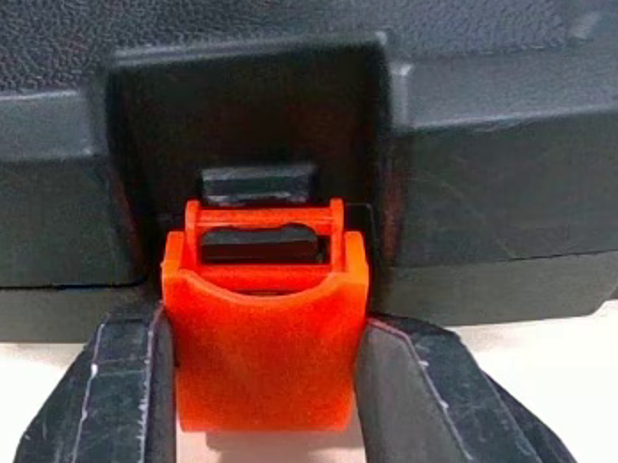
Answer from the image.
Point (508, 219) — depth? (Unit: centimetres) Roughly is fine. 9 centimetres
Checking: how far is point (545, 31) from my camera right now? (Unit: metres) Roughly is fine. 0.09 metres
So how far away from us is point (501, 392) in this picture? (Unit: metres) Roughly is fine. 0.08 metres
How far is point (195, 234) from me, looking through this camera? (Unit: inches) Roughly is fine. 4 inches
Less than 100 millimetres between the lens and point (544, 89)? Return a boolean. true
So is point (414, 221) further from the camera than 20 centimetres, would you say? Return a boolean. false
